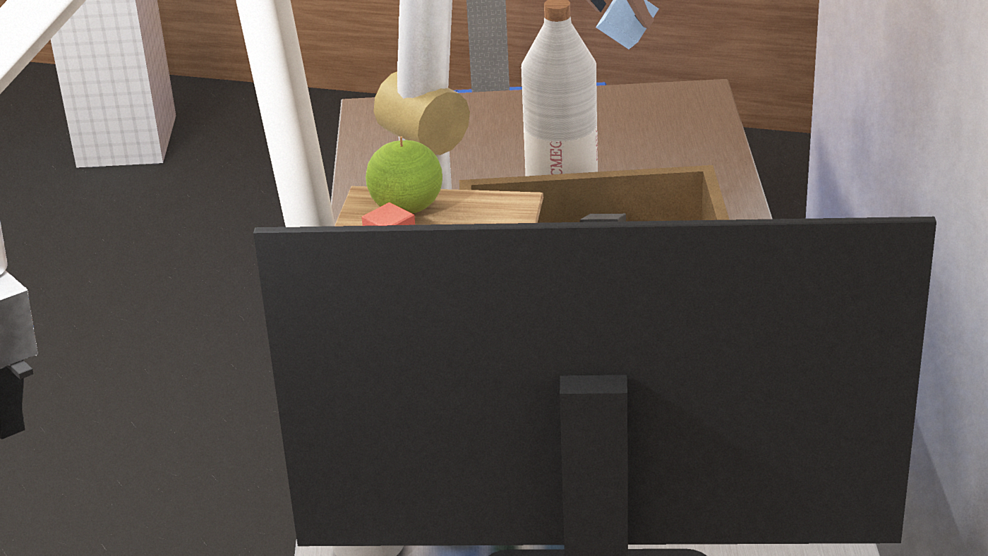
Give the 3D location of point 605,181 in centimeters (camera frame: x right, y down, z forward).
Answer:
(13.1, -11.3, 202.4)

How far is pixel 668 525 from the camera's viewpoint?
4.955ft

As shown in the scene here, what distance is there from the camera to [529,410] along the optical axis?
144.8cm

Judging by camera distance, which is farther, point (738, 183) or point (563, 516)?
point (738, 183)

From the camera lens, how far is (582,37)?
4.25 metres

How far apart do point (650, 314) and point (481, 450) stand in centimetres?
19.9

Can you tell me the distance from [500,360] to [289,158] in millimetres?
240

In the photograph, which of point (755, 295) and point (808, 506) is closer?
point (755, 295)

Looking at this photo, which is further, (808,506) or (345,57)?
(345,57)

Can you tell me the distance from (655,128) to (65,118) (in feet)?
8.19

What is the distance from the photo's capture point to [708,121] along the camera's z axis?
2381 millimetres

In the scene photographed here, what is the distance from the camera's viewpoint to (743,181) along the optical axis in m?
2.24

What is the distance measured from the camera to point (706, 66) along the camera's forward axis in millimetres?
4202

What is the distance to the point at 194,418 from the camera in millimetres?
3362

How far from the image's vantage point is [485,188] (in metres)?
2.02

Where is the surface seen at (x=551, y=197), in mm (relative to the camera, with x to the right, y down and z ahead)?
(68, -95, 2033)

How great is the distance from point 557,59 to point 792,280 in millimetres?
685
